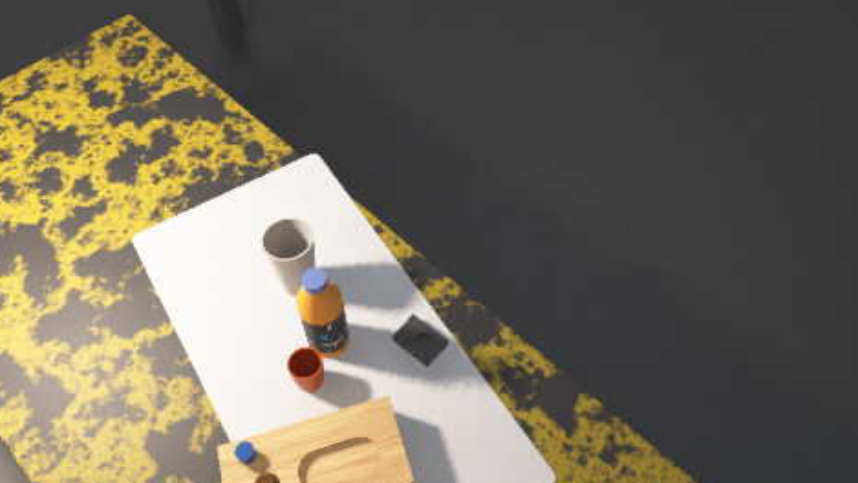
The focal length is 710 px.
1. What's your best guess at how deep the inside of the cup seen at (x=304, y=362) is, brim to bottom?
5 cm
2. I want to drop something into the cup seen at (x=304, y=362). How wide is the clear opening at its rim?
4 cm
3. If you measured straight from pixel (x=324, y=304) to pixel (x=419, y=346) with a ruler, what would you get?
16 cm
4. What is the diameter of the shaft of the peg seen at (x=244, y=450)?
2 cm
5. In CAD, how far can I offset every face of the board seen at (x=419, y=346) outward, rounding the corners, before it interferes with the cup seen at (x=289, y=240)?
14 cm
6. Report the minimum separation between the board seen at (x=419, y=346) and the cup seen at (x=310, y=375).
10 cm
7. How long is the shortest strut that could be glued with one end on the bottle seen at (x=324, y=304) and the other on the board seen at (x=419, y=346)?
6 cm
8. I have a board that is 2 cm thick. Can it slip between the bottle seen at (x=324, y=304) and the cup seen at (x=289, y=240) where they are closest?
Yes
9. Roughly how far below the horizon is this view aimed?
55 deg
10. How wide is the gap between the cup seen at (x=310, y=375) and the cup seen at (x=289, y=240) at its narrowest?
10 cm
